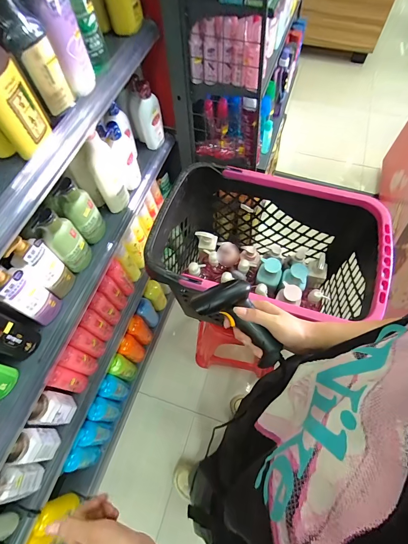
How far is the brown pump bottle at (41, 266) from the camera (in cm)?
69.9
